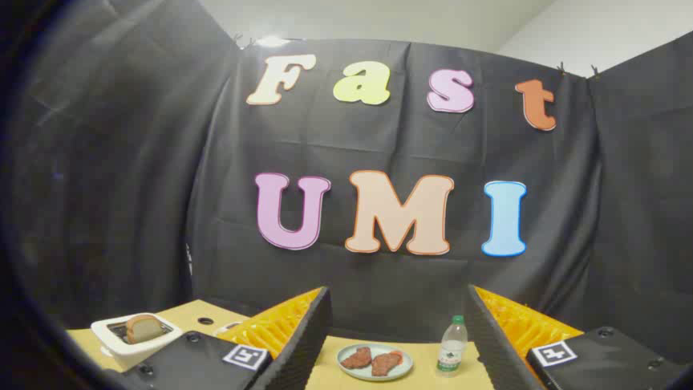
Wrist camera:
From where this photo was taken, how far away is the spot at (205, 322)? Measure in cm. 71.2cm
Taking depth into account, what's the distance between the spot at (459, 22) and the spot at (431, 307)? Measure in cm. 261.7cm
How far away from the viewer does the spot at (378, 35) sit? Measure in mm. 2154mm
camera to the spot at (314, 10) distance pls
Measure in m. 1.865m
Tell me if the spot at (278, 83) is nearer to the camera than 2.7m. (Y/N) Y
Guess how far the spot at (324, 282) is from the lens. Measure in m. 0.927m
